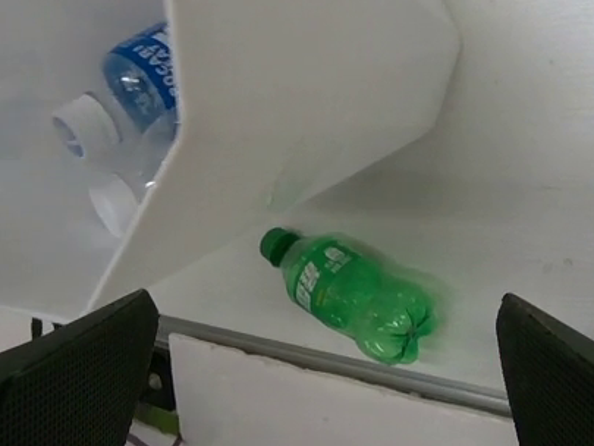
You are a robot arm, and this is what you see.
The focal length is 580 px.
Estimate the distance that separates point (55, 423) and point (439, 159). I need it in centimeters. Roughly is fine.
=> My estimate is 35 centimeters.
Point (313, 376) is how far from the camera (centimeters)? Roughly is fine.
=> It's 51 centimeters away.
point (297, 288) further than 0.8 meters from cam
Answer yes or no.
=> No
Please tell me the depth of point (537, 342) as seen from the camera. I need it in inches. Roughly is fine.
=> 4 inches, roughly.
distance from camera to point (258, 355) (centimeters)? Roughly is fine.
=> Maybe 55 centimeters.
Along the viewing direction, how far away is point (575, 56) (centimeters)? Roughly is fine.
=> Roughly 34 centimeters.
